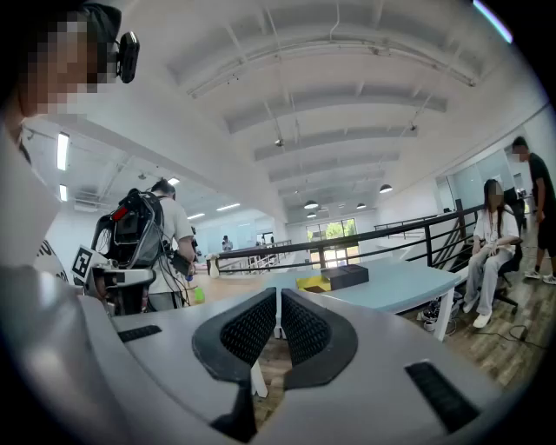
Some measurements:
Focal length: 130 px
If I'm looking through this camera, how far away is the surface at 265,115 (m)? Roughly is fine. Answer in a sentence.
It's 2.3 metres away.
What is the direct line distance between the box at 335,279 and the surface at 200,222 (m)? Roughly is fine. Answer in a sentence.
My estimate is 6.3 metres.
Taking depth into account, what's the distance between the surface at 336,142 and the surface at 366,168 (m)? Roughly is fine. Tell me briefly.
About 2.4 metres, straight-line.
